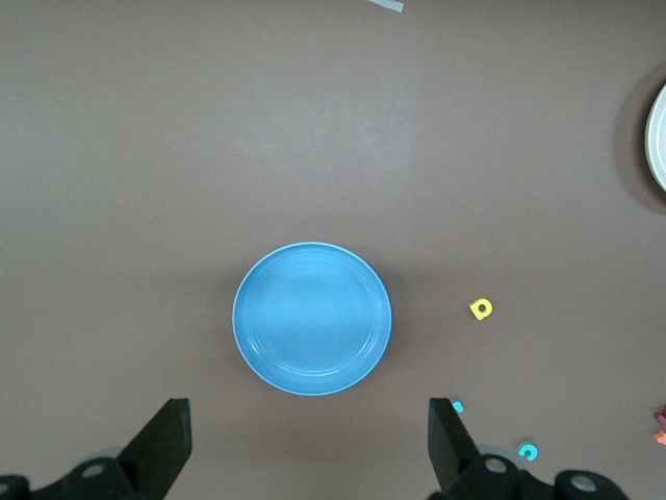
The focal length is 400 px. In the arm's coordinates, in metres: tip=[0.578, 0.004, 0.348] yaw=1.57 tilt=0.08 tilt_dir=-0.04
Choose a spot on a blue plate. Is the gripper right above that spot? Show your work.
Blue plate: pixel (313, 318)
Spot straight below the gripper: (329, 257)
Error right in the image ≈ -0.021 m
Error up in the image ≈ -0.080 m
Image right, in the arm's axes = (cos(yaw), sin(yaw)) = (cos(1.57), sin(1.57)) = (0.001, 1.000)
Image up, in the arm's axes = (-sin(yaw), cos(yaw)) = (-1.000, 0.001)
Move = error right × image right + error up × image up = -0.021 × (0.001, 1.000) + (-0.080) × (-1.000, 0.001) = (0.080, -0.021) m
New position = tip + move = (0.578, 0.004) + (0.080, -0.021) = (0.658, -0.017) m
Length of the move = √(0.080² + (-0.021)²) = 0.083 m
Lined up (within 0.02 m)? 0.083 ≥ 0.02, so no
